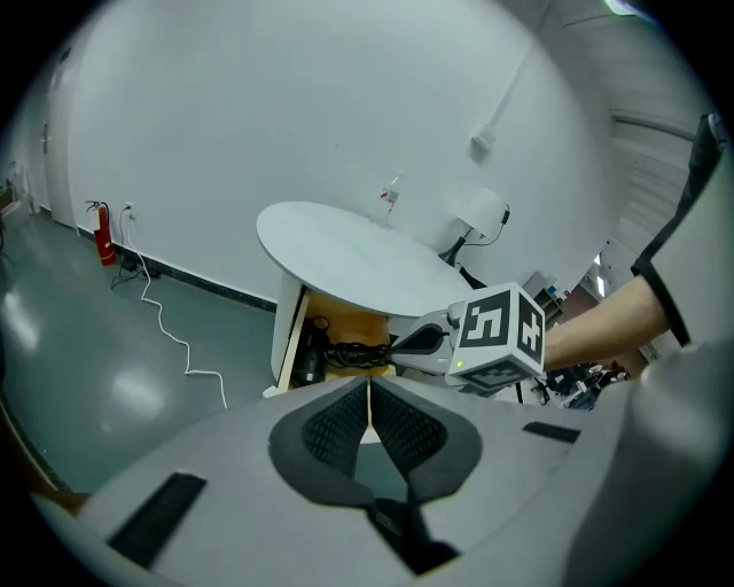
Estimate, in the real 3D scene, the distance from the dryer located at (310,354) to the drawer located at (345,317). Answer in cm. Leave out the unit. 18.3
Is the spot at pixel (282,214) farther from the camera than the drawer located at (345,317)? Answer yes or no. no
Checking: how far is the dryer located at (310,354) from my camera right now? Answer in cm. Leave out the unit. 34.1
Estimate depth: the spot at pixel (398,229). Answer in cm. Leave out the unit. 79.2
